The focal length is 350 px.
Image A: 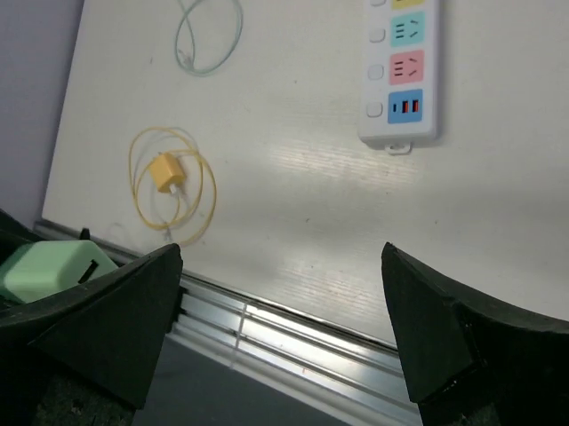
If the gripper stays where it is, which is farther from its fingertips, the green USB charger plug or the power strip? The power strip
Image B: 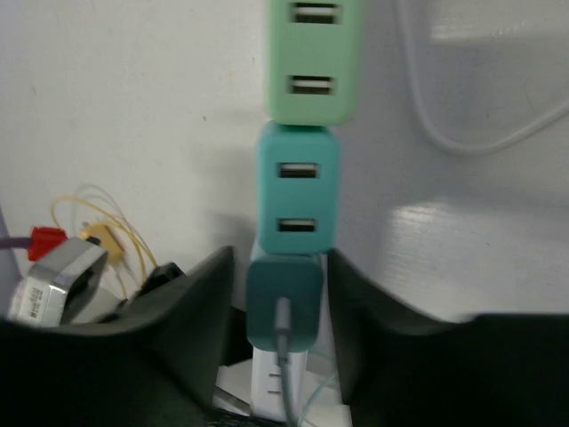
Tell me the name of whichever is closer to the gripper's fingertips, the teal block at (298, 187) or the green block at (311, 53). The teal block
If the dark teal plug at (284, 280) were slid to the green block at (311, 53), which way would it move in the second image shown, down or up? Up
